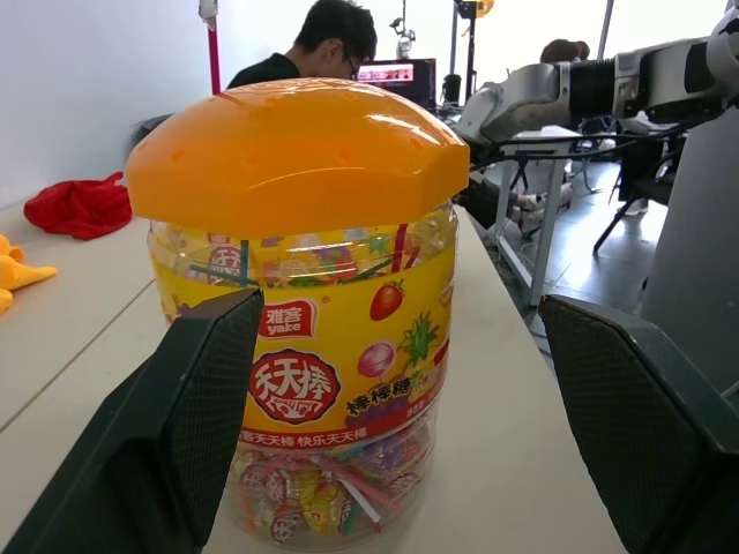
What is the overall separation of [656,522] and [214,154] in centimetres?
12.5

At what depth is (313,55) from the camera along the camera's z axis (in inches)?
44.96

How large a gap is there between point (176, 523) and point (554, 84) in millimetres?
441

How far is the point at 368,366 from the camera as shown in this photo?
15.3cm

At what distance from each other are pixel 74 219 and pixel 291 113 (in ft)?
2.066

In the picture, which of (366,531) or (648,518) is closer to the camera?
(648,518)

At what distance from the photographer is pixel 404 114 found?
15.3cm

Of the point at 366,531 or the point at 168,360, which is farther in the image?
the point at 366,531

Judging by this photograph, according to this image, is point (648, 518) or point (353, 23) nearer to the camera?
point (648, 518)

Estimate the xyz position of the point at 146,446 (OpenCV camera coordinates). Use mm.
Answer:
(-28, 21, 56)

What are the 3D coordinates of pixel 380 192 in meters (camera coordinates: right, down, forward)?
(0.003, -0.025, 0.132)

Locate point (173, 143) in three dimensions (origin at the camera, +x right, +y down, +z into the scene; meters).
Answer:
(-0.058, -0.040, 0.134)

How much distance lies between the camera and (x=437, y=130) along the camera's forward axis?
15.3 centimetres

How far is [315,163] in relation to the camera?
0.411ft

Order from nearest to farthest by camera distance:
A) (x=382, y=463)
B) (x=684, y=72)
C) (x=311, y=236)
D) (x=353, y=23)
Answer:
(x=311, y=236) → (x=382, y=463) → (x=684, y=72) → (x=353, y=23)

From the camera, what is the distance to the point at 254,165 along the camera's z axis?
4.85 inches

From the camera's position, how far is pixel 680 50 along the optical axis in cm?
35.2

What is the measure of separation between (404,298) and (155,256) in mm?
87

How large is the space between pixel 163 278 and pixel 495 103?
1.227 feet

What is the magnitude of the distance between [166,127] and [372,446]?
5.42 inches

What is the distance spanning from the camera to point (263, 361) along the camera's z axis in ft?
0.476

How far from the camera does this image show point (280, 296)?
0.133 meters

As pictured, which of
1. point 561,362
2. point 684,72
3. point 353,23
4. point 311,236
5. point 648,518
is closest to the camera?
point 648,518
